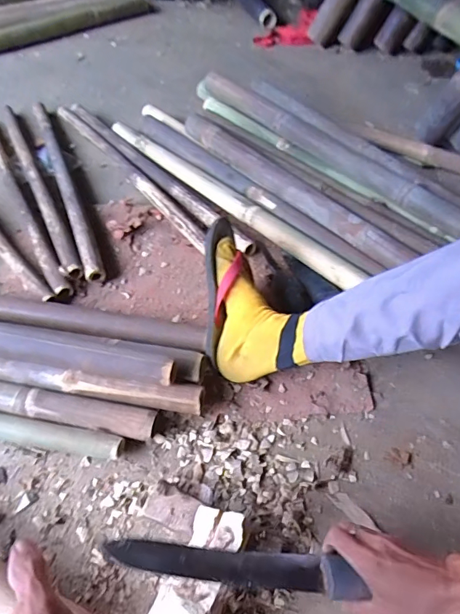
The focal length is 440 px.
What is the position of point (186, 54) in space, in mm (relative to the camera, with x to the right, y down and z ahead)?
(-138, -804, 1428)

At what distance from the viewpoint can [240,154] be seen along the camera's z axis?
0.88 metres

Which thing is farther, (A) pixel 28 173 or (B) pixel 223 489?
(A) pixel 28 173

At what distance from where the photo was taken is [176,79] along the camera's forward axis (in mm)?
1288

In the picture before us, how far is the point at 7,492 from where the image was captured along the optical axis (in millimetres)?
539

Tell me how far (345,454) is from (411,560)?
17.3 centimetres

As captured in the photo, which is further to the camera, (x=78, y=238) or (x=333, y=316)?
(x=78, y=238)

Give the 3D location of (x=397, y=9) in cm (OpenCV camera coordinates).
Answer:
(43.8, -77.6, 115.9)

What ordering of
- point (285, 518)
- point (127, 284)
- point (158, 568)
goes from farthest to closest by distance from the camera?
1. point (127, 284)
2. point (285, 518)
3. point (158, 568)

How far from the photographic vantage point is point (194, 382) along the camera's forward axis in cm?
59.4

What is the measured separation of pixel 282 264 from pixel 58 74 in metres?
0.90

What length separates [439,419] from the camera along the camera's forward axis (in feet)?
2.01

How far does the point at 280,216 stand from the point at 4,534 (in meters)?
0.63

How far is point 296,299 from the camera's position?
705mm

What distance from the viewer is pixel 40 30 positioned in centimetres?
134.8

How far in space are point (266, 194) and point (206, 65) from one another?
734 mm

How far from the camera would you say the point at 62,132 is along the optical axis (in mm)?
1028

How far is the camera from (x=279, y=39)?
4.790 ft

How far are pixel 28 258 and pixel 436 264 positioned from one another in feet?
2.12

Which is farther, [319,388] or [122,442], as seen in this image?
[319,388]

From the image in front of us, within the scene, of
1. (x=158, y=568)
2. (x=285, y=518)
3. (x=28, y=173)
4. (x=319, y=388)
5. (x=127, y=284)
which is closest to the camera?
(x=158, y=568)

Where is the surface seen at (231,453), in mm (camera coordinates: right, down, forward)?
(2, 192, 572)

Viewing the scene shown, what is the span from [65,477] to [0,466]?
84 millimetres
